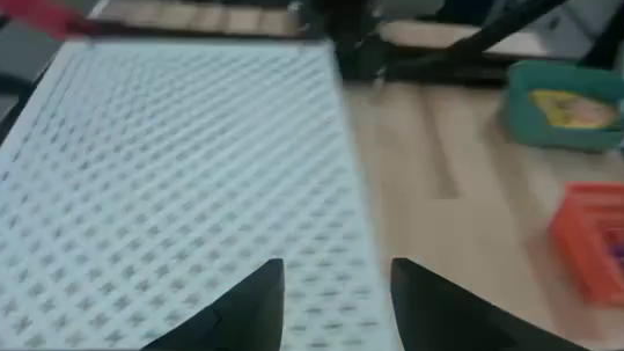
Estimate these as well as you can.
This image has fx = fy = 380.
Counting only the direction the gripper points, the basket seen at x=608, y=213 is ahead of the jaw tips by 0.26 meters.
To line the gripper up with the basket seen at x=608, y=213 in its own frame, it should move 0.30 meters to the right and 0.08 meters down.
